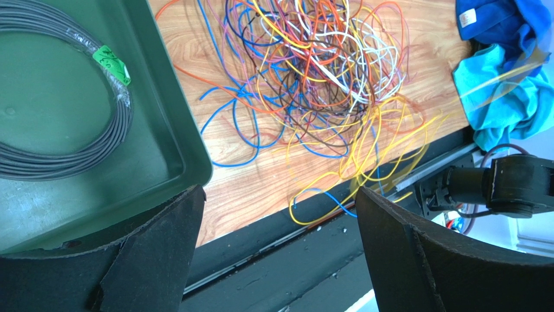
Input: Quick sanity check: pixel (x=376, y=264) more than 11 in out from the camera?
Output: no
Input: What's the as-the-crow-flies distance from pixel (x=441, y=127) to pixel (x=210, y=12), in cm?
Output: 44.0 cm
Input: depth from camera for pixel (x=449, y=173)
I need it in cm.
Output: 47.9 cm
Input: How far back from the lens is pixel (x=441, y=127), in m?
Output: 0.509 m
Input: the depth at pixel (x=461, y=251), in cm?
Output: 6.8 cm
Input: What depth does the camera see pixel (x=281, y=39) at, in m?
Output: 0.260 m
